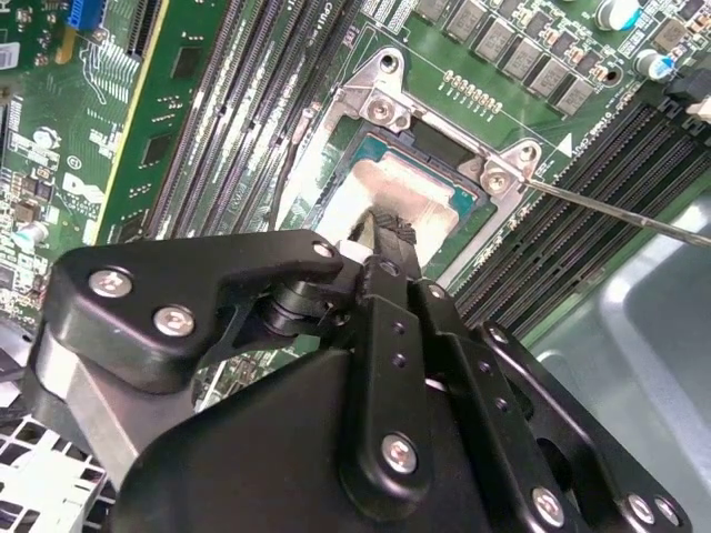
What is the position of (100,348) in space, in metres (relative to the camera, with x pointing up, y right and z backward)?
(-0.012, -0.037, -0.064)

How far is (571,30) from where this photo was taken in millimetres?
130

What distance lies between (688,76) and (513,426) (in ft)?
0.373

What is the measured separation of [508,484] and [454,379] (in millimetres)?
27

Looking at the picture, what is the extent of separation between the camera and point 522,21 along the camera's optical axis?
0.422 ft

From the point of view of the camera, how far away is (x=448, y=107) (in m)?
0.144

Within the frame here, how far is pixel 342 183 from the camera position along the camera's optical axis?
0.153m

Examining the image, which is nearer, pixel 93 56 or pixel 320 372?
pixel 320 372

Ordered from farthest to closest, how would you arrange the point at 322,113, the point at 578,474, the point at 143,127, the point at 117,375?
the point at 322,113 → the point at 143,127 → the point at 578,474 → the point at 117,375

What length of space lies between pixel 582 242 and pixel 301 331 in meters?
0.118

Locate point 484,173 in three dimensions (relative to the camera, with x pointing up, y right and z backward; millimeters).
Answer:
(31, 45, -149)

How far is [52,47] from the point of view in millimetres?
127

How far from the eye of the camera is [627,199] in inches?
6.13

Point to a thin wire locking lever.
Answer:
[622,214]

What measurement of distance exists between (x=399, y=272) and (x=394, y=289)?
11mm

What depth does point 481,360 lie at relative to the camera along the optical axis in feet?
0.319

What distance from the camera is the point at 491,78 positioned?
0.138 m
